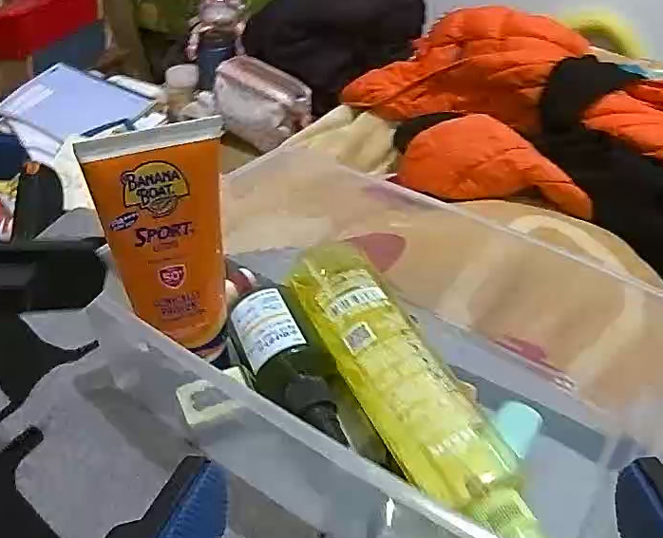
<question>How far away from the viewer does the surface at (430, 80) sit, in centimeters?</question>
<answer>78.2</answer>
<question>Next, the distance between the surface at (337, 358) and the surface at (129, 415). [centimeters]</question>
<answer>11.0</answer>
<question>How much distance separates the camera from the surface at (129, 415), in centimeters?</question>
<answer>27.8</answer>
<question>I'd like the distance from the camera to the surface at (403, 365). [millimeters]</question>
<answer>250</answer>
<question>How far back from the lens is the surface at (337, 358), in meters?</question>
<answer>0.272</answer>
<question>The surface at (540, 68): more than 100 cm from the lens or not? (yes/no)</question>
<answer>No</answer>
